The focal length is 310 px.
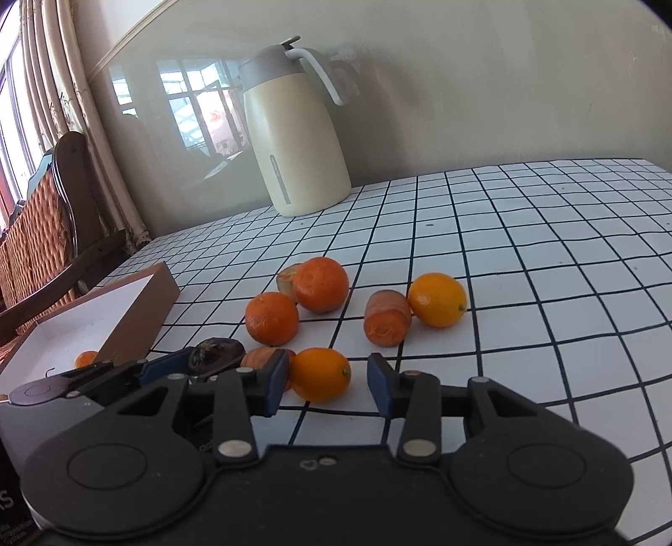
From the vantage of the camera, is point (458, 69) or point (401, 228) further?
point (458, 69)

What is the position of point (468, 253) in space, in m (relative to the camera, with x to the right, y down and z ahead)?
(0.119, -0.029, 0.252)

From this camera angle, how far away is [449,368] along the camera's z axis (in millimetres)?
160

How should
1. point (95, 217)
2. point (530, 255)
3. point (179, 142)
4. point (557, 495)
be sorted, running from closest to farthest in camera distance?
point (557, 495)
point (530, 255)
point (179, 142)
point (95, 217)

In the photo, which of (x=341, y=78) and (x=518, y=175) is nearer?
(x=518, y=175)

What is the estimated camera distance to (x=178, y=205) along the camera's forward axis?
0.704 meters

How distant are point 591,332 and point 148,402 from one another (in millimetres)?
216

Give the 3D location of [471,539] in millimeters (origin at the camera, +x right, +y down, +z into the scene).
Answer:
(22, 39, 33)

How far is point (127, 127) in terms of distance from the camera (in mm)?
610

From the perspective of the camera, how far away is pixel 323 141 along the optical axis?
42.8 centimetres

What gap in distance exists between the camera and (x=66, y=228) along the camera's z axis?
23.35 inches

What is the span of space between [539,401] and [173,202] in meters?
0.813

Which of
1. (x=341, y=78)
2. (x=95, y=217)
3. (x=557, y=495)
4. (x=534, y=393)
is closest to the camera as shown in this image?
(x=557, y=495)

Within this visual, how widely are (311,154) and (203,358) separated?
0.341m

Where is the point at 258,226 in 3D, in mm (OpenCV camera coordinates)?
(-117, -99, 500)

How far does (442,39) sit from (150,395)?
57.5 cm

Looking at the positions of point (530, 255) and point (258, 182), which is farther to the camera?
point (258, 182)

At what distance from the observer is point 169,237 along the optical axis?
668 mm

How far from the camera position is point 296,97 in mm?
388

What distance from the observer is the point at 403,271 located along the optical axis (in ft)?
0.854

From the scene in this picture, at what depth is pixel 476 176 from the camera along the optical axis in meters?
0.415

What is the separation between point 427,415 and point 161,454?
2.41 inches

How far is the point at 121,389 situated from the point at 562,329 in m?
0.263
